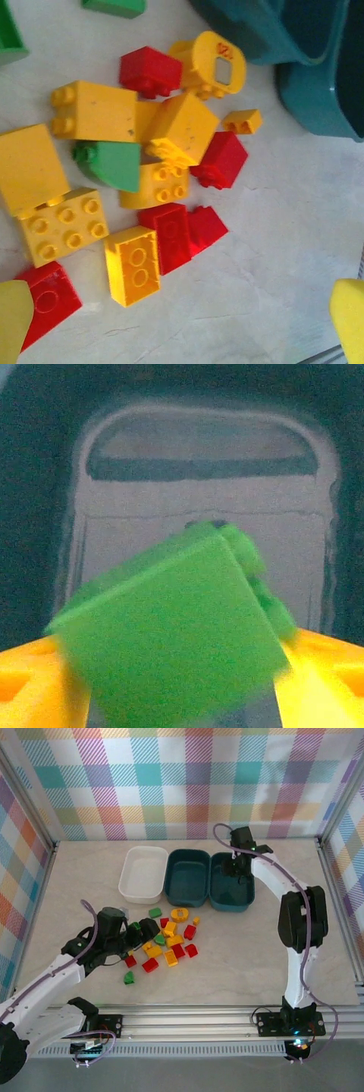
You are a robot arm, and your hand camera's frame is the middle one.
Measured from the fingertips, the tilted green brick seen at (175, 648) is 25 millimetres away.
